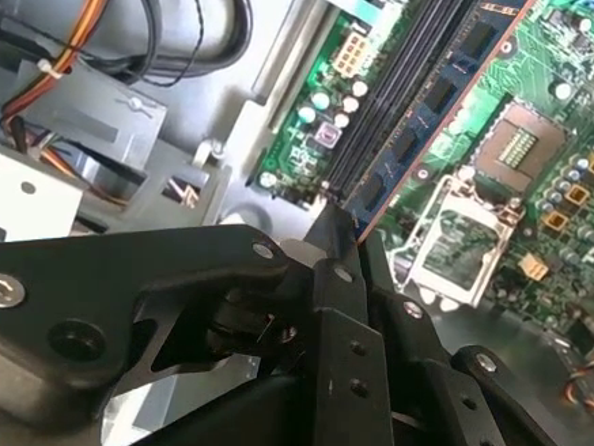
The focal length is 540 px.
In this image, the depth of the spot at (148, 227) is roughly two hundred thirteen millimetres.
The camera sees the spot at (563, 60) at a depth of two hundred sixty-eight millimetres.
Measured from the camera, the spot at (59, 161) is two hundred seventy-three millimetres away.
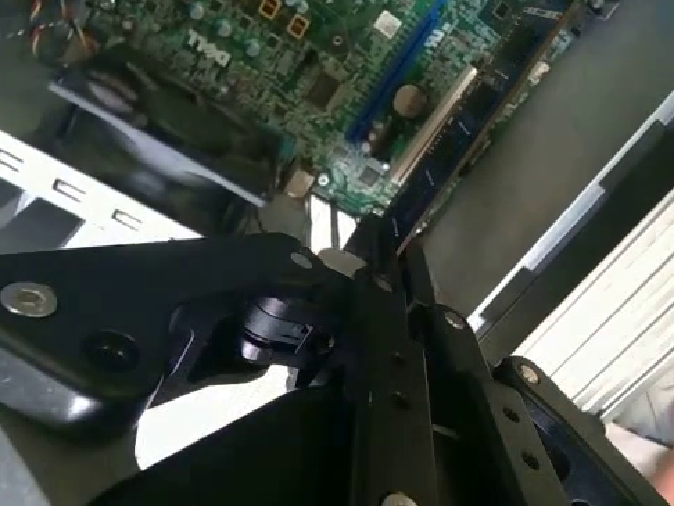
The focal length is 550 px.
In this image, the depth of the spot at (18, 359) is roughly sixty-six millimetres.
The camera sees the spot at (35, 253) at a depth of eighty-one millimetres.
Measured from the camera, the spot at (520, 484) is seventy-one millimetres away.
